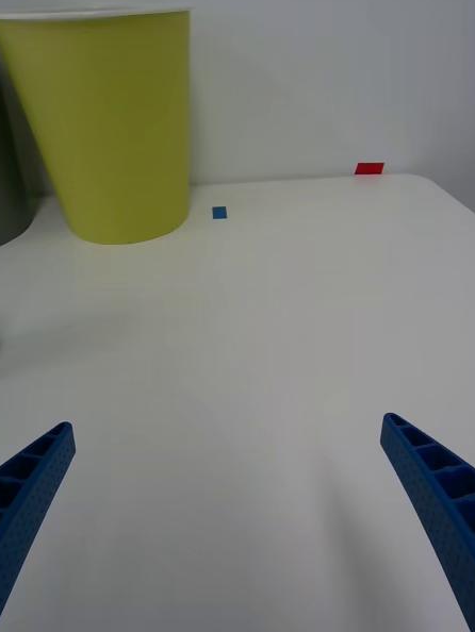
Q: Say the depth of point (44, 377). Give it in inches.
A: Roughly 12.8 in.
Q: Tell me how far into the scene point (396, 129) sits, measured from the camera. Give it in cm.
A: The depth is 62.3 cm.
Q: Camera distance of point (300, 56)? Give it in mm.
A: Somewhere near 545 mm.
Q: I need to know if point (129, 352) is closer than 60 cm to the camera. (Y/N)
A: Y
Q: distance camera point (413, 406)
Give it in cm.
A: Approximately 30.0 cm.
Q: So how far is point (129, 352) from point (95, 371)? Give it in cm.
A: They're about 3.2 cm apart.
